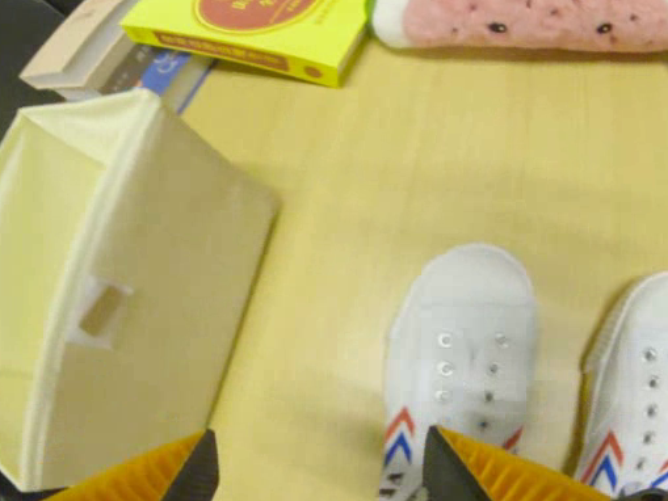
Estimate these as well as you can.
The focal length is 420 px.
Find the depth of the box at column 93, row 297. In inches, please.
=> 7.9 inches
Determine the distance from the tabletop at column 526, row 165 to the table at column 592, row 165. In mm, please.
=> 55 millimeters
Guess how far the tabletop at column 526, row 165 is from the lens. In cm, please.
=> 29.8 centimeters
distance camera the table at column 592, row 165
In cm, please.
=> 27.9 centimeters
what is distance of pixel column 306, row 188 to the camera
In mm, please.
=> 356 millimeters
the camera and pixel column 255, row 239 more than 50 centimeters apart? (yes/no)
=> no
